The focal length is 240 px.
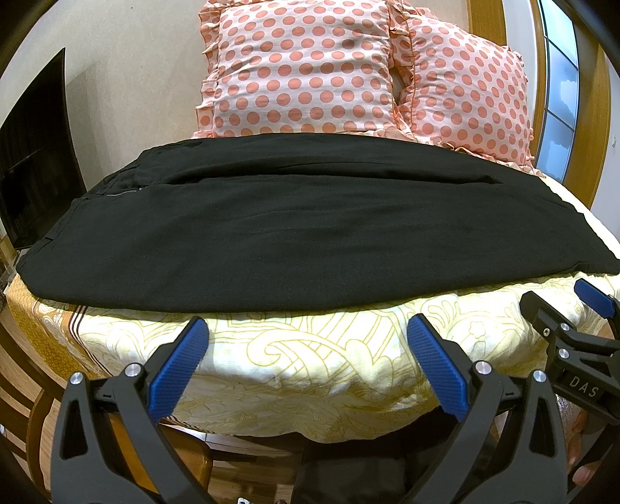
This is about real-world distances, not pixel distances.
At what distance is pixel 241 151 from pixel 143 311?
250mm

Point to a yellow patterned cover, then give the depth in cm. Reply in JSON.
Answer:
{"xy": [310, 361], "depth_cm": 10.1}

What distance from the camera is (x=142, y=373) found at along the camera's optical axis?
0.06 metres

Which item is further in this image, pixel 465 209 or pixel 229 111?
pixel 229 111

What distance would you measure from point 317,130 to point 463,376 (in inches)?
19.30

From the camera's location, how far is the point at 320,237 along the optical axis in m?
0.16

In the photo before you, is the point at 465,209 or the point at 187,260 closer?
the point at 187,260

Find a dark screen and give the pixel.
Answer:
(35, 155)

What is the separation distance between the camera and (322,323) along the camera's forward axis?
115mm

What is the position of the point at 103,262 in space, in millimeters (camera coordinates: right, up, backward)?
(-158, -6, -133)

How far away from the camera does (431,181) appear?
25.9cm

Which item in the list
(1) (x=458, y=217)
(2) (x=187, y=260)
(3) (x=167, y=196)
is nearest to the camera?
(2) (x=187, y=260)

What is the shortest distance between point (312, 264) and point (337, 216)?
0.193 feet

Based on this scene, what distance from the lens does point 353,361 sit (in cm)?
10.2

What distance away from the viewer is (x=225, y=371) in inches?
3.88

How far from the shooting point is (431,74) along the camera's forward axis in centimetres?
37.9

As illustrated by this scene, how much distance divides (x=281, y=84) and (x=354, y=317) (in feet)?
1.58

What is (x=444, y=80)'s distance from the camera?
0.37m

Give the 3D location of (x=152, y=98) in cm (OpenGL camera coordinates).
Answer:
(-46.9, 46.6, -48.3)
